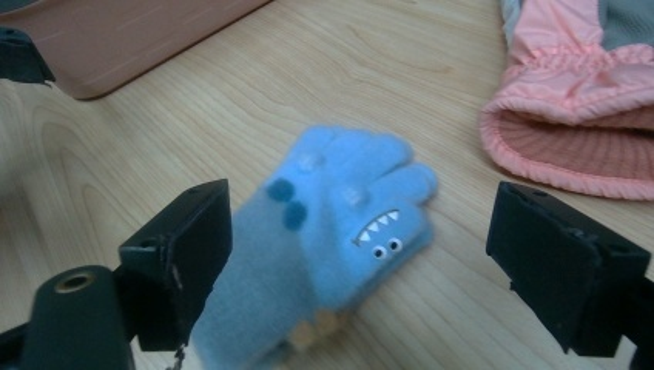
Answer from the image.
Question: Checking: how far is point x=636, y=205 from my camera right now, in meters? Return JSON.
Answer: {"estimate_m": 0.16}

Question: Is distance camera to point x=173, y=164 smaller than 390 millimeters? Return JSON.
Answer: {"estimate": true}

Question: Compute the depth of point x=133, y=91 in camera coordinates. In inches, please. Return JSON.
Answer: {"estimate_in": 10}

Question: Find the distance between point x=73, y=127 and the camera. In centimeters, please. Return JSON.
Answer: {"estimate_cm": 25}

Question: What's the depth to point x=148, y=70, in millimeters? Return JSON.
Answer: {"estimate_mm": 275}

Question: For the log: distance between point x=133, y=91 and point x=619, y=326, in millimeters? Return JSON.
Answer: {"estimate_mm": 305}

